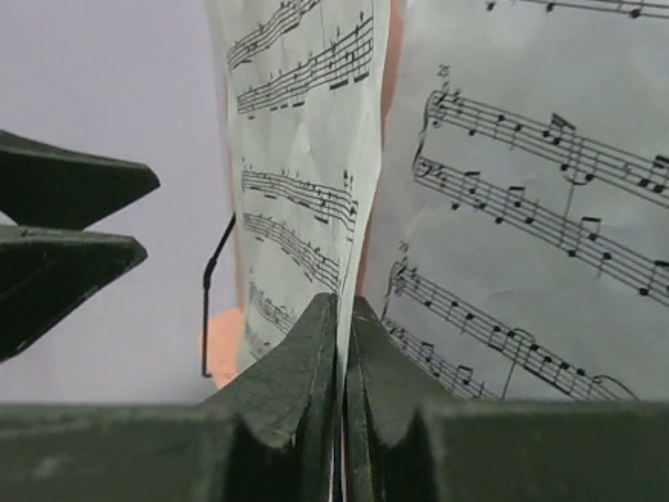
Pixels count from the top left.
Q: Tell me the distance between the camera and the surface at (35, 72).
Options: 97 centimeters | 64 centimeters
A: 64 centimeters
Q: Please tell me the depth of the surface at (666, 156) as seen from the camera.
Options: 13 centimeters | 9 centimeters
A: 13 centimeters
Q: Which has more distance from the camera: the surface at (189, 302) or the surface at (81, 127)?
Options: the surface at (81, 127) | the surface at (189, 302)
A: the surface at (189, 302)
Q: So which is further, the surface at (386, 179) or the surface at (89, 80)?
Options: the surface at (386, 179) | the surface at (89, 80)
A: the surface at (89, 80)
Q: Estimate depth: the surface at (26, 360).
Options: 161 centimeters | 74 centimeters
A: 74 centimeters
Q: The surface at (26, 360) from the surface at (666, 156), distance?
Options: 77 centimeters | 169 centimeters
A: 77 centimeters
